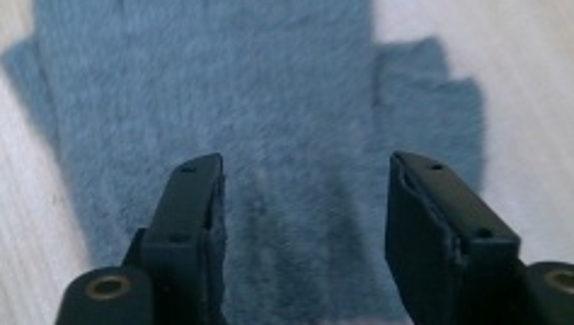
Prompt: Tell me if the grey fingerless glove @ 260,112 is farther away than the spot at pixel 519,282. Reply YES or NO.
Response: YES

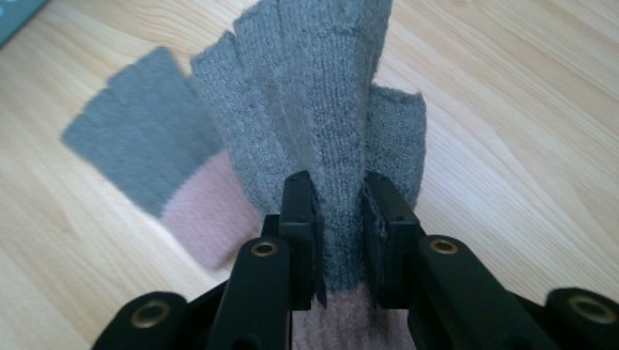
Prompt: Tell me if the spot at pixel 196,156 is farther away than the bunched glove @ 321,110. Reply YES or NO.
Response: YES

